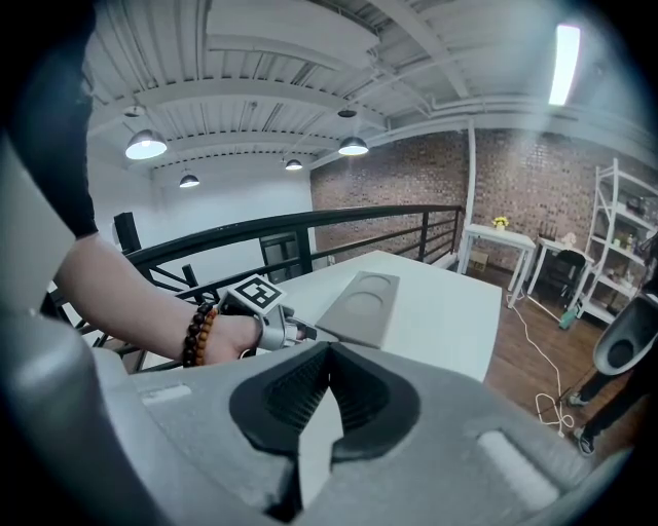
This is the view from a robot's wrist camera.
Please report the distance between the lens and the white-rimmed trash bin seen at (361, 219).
I don't see any white-rimmed trash bin in this image.
